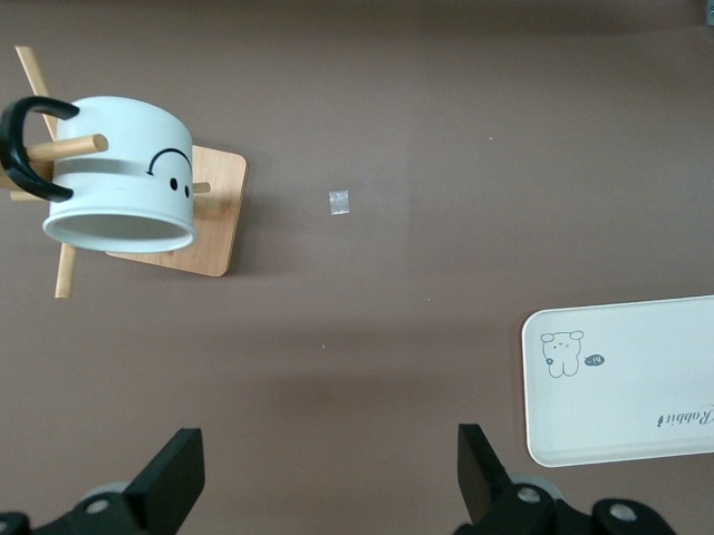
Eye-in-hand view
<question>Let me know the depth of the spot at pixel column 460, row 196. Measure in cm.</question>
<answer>56.8</answer>
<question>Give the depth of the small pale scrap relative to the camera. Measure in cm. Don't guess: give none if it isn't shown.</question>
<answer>56.3</answer>
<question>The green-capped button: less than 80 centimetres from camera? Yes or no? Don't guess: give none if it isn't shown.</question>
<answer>none</answer>
